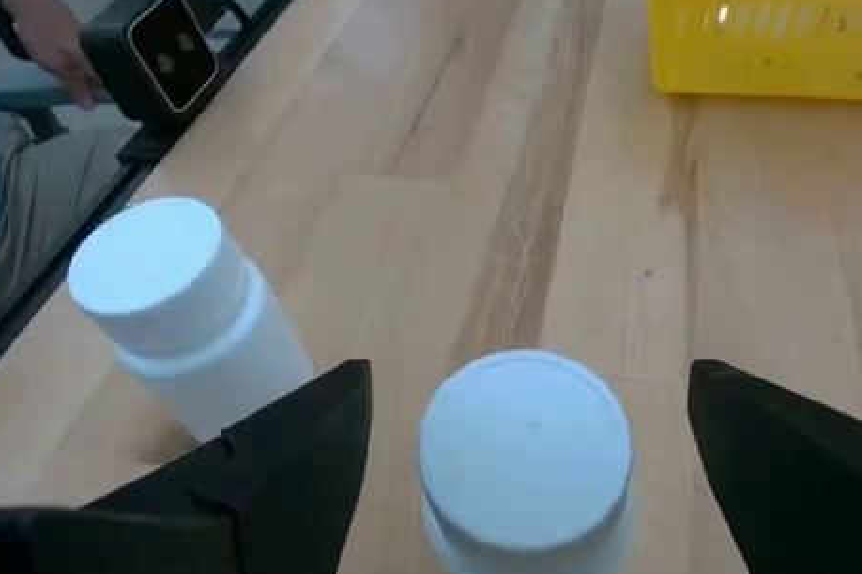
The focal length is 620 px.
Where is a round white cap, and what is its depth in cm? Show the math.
Pixel: (527, 454)
Edges: (418, 451), (632, 451)
Span in pixels = 632 − 418 = 214 px
Actual span ≈ 3.5 cm
Depth = focal length × actual span ÷ span in pixels = 620 × 3.5 ÷ 214 = 10.1 cm
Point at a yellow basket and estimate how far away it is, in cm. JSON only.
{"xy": [853, 37], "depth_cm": 22.9}
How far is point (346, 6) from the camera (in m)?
0.362
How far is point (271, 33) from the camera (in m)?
0.351
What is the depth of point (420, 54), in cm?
31.9
